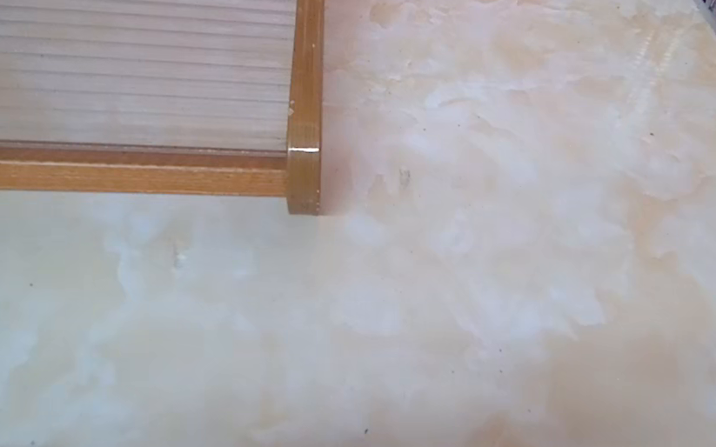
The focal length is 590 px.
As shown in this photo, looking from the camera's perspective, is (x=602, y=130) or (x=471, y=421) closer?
(x=471, y=421)

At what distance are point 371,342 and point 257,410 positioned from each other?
0.040m

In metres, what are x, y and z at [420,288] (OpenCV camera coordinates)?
(0.023, 0.021, 0.204)

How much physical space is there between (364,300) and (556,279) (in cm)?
7.2

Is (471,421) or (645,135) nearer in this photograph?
(471,421)

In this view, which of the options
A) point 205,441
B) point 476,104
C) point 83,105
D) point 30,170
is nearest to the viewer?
point 205,441

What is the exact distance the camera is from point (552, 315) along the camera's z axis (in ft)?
0.658

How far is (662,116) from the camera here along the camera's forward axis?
10.81 inches

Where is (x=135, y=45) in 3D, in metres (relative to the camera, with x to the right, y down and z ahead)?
(-0.098, -0.074, 0.271)

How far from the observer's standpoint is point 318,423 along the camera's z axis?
0.173m

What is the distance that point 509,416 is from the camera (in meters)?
0.177

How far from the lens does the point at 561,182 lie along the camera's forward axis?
24.1 cm

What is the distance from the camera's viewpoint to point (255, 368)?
0.182 m

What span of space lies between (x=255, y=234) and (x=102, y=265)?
1.99 inches

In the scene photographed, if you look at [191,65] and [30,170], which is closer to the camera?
[30,170]

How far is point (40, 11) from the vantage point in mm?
281

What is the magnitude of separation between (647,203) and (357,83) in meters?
0.137

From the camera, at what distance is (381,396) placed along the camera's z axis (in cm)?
17.9

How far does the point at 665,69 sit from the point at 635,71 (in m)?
0.019

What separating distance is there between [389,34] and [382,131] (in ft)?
0.229

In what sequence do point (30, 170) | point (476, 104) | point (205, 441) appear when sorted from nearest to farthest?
point (205, 441)
point (30, 170)
point (476, 104)

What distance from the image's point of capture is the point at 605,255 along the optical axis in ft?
0.719

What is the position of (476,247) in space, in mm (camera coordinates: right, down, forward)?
(46, 8, 217)
